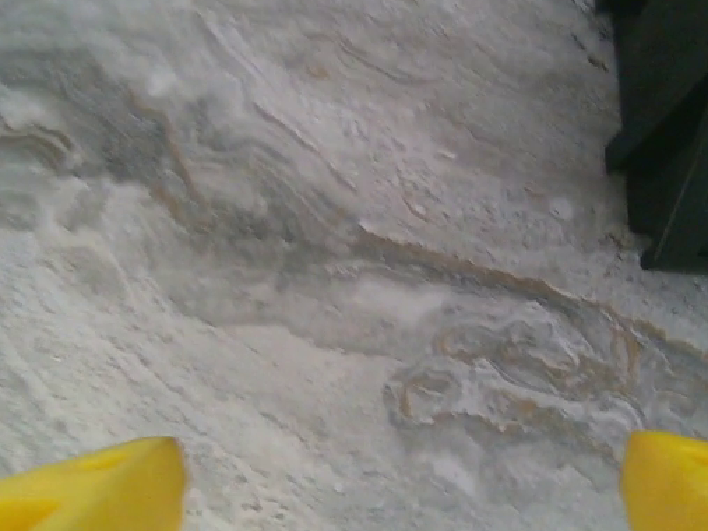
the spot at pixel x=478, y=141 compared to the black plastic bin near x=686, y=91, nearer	black plastic bin near x=686, y=91
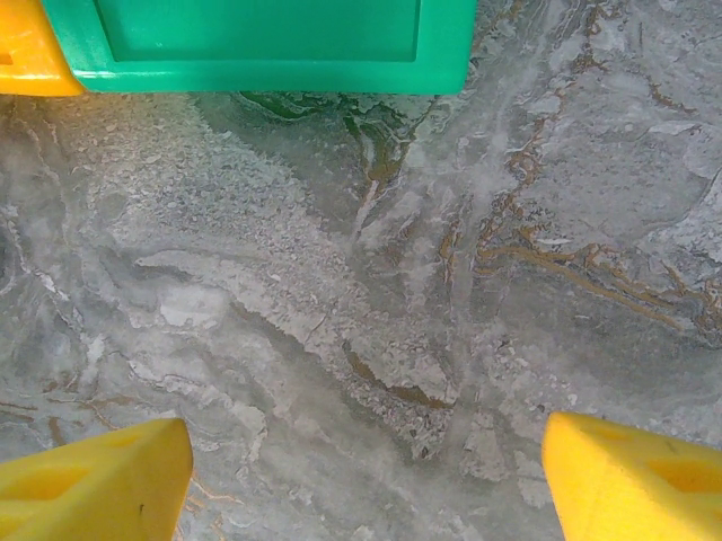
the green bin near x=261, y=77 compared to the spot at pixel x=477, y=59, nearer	green bin near x=261, y=77
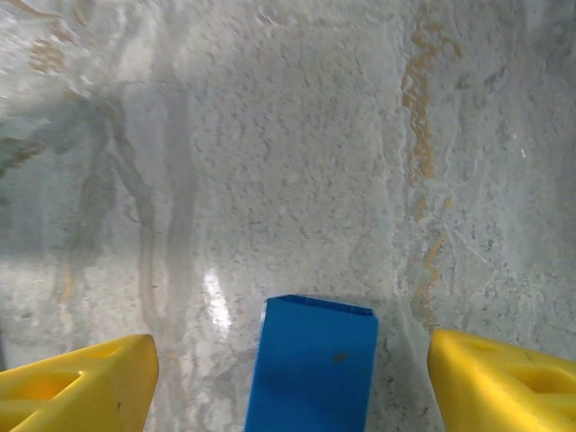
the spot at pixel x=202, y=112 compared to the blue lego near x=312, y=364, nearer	blue lego near x=312, y=364
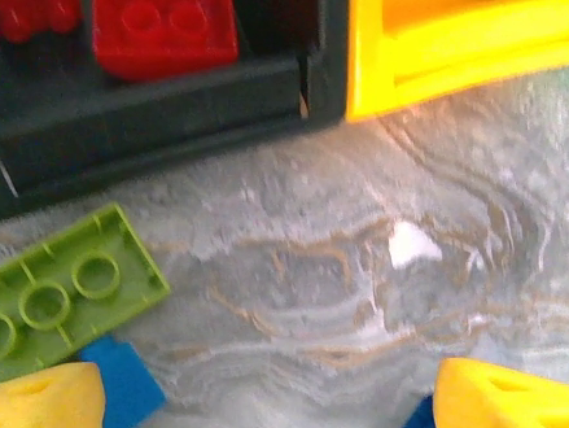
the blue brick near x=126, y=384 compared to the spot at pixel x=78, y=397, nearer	spot at pixel x=78, y=397
